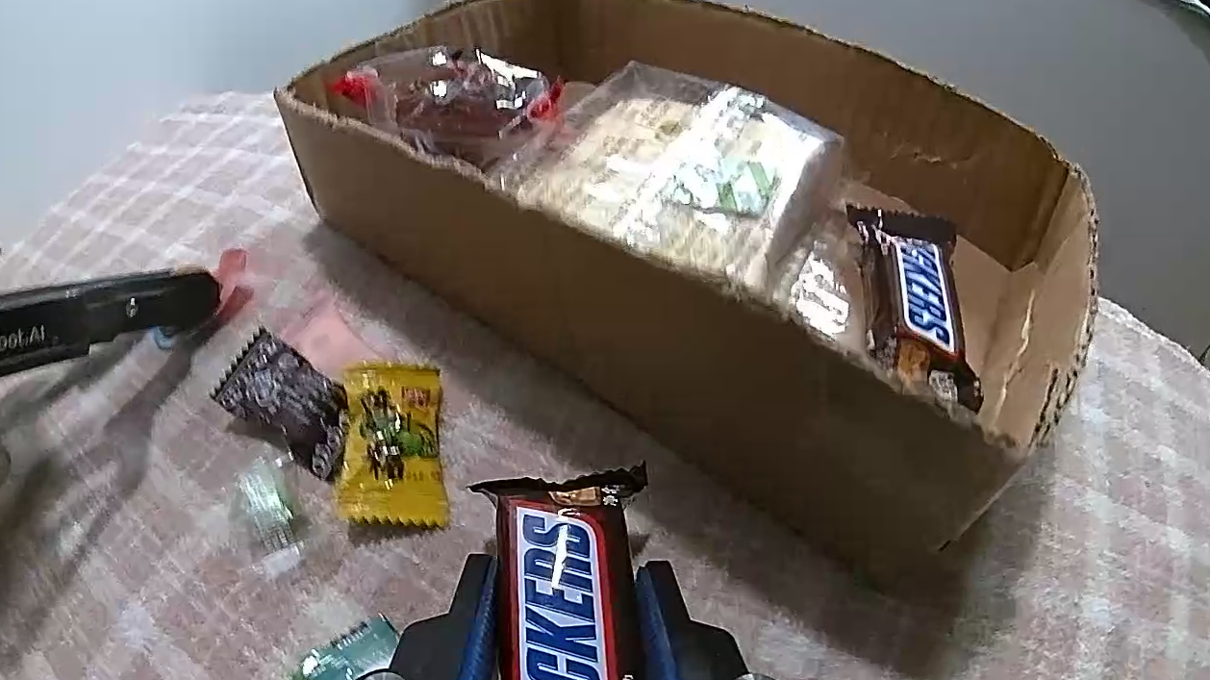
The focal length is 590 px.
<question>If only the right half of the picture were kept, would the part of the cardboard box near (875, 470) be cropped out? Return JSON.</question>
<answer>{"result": "no"}</answer>
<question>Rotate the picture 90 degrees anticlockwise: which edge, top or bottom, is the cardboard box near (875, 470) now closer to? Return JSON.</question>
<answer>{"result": "top"}</answer>
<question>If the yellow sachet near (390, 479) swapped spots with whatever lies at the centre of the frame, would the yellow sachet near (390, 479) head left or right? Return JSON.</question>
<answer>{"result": "right"}</answer>
